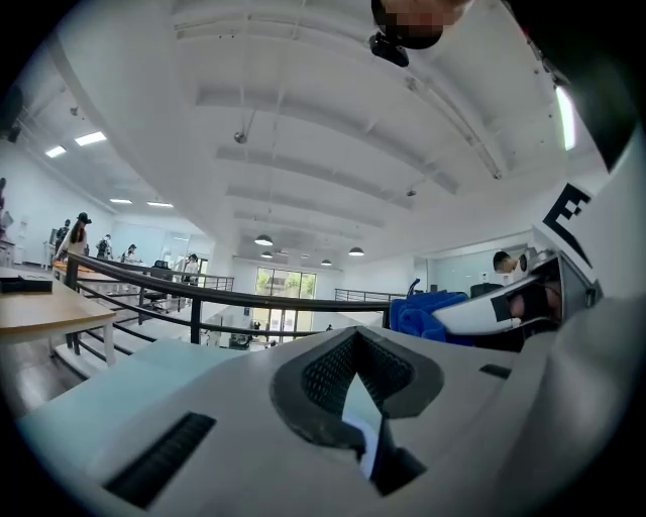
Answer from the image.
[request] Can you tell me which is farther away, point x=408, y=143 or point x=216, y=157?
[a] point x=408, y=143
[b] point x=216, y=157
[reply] [b] point x=216, y=157
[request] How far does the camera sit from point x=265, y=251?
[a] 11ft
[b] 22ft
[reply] [b] 22ft
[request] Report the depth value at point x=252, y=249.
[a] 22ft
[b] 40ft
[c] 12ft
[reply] [a] 22ft
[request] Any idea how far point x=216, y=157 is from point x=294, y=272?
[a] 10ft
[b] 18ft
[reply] [b] 18ft
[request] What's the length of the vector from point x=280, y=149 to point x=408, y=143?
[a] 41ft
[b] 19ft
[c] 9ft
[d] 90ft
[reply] [c] 9ft
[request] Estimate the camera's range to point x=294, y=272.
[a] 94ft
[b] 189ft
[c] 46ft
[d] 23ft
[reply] [d] 23ft
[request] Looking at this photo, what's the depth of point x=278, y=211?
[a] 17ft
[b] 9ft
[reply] [a] 17ft
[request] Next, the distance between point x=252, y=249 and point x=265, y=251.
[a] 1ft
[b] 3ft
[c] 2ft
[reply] [c] 2ft
